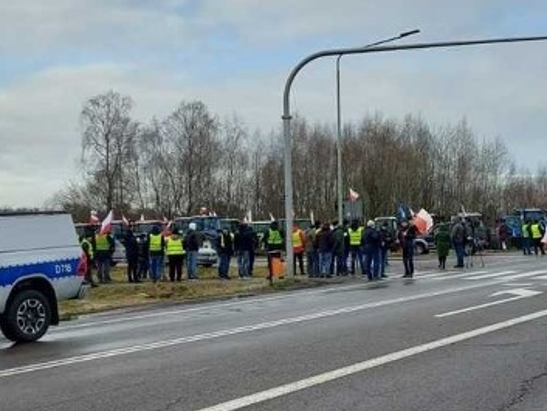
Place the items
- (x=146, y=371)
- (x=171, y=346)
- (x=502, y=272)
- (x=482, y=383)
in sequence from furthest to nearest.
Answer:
(x=502, y=272) > (x=171, y=346) > (x=146, y=371) > (x=482, y=383)

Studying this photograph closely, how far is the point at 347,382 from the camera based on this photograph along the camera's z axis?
30.2ft

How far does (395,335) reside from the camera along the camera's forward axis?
501 inches

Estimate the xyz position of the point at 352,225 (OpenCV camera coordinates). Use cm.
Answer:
(261, 67, 3067)

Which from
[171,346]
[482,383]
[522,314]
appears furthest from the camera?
[522,314]

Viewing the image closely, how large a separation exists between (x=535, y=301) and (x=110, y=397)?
10.4 metres

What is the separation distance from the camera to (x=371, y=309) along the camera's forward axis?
56.0 ft

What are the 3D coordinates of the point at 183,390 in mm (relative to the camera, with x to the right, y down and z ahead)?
(-838, 1761, 9138)

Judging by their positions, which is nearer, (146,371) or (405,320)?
(146,371)

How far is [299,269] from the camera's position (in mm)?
35476

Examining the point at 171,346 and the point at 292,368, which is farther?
the point at 171,346

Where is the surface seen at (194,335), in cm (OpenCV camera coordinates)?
(-112, 189, 1388)

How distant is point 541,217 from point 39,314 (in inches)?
1628

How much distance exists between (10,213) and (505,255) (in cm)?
3587

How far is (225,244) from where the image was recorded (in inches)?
1189

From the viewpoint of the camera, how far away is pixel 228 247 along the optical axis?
99.0 ft

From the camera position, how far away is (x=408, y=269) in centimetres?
2847

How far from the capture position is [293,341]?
1250 cm

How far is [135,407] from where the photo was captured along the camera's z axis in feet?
27.6

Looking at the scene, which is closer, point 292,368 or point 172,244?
point 292,368

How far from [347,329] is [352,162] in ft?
210

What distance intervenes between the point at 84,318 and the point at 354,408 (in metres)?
12.5

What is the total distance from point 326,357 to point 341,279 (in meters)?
17.5
